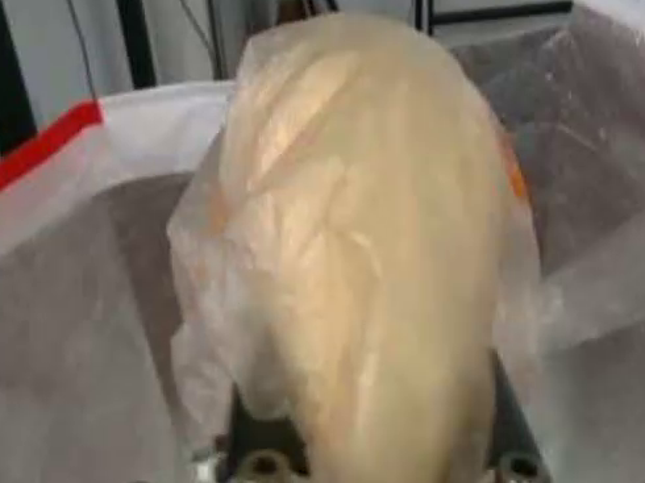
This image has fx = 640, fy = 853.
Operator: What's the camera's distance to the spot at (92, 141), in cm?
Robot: 27
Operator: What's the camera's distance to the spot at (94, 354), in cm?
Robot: 29
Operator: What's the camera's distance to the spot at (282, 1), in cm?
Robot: 272
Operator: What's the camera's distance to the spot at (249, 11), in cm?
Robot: 225
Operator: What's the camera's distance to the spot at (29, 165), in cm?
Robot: 25
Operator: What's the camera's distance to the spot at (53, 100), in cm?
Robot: 106
